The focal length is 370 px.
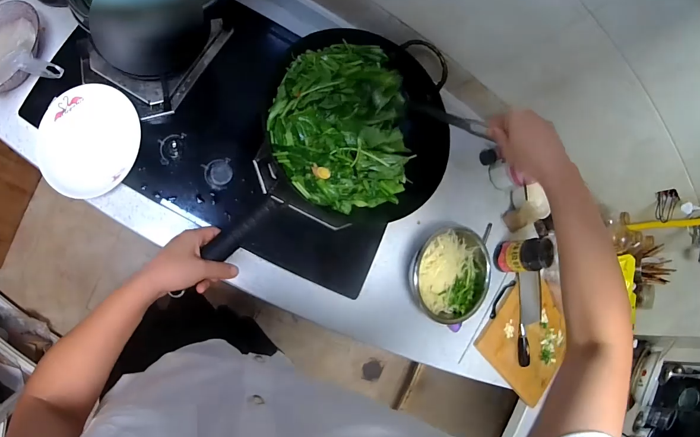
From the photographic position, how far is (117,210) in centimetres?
53.1

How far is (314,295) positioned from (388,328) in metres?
0.17

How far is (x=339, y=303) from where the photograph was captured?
681 mm

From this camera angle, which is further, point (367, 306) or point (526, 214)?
point (526, 214)

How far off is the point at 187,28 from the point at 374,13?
14.05 inches

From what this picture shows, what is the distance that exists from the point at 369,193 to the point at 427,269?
21.4cm

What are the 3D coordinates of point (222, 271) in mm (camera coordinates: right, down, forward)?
(-151, 66, 412)

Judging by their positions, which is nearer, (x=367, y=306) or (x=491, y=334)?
(x=367, y=306)

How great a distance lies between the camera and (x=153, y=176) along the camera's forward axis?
1.832 ft

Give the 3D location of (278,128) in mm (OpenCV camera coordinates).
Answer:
(-110, -137, 539)

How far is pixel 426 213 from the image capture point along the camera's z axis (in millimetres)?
785

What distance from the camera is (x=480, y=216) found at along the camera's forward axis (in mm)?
854

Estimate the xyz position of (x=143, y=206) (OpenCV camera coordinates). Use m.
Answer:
(-0.349, -0.013, 0.548)

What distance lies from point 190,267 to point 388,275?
1.408 feet

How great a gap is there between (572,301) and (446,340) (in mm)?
495

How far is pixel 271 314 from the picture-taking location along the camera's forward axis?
4.348 ft

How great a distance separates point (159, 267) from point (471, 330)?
69.4cm

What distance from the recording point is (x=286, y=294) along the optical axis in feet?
2.15

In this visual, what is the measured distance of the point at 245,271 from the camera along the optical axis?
650 millimetres

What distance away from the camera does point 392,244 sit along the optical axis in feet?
2.40
